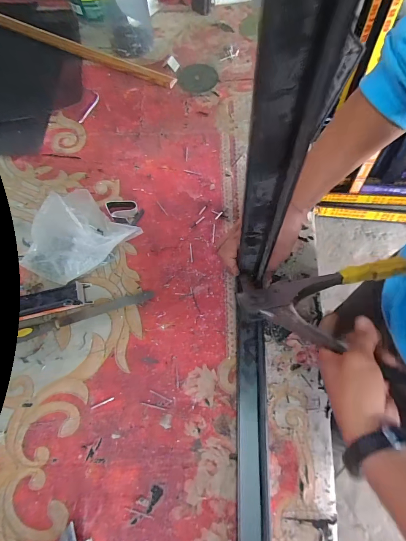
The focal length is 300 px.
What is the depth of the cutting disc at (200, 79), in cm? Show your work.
Opposite edges: (177, 79), (219, 79)
True size ≈ 9.0 cm
Size in the image = 219 - 177 = 42 px
Distance from the camera = focal length * true size / size in the image = 300 * 9.0 / 42 = 64.3 cm
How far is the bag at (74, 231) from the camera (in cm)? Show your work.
Opposite edges: (86, 189), (29, 271)
True size ≈ 14.9 cm
Size in the image = sqrt((86 - 29)^2 + (271 - 189)^2) = 100 px
Distance from the camera = focal length * true size / size in the image = 300 * 14.9 / 100 = 44.7 cm
